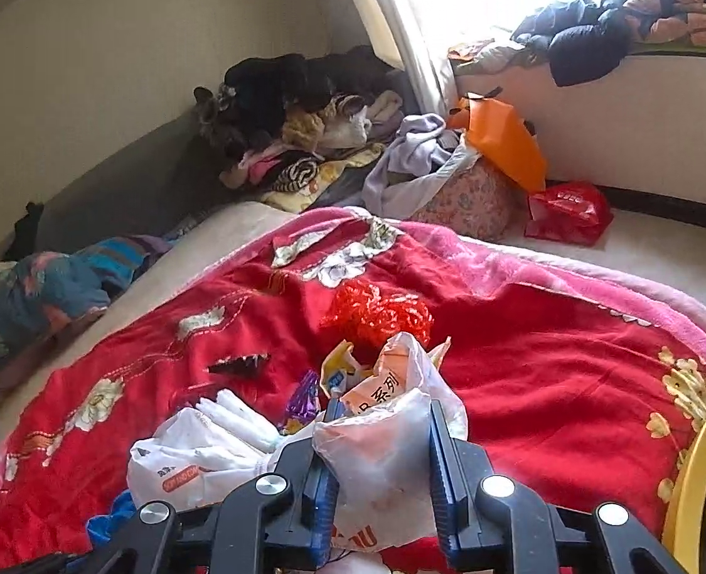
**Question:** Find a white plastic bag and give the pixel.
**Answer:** (381,464)

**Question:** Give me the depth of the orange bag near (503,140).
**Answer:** 134.3 cm

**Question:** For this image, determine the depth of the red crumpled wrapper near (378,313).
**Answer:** 30.2 cm

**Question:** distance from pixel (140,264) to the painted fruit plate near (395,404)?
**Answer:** I can't find the painted fruit plate in this picture.

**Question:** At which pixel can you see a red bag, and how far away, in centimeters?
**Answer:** (566,210), 128.1 cm

